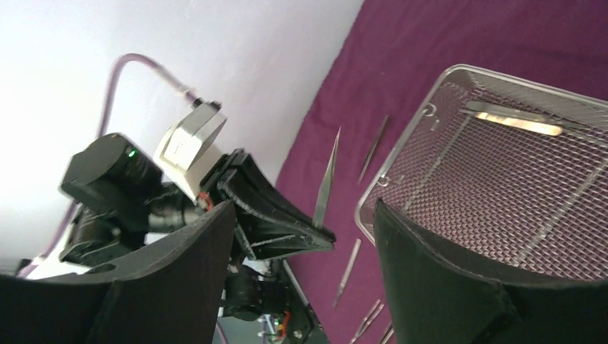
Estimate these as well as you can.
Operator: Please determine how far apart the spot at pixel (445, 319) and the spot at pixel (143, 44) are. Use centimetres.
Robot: approx 70.2 centimetres
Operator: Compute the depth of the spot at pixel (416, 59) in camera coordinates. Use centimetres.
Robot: Depth: 52.6 centimetres.
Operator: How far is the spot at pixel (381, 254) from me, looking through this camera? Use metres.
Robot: The camera is 0.131 metres from the spot at pixel (381, 254).
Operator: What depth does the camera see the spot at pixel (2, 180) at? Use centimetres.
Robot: Looks like 61.9 centimetres.
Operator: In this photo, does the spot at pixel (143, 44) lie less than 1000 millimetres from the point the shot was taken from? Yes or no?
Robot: yes
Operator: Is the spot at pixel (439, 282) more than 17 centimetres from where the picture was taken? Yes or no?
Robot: no
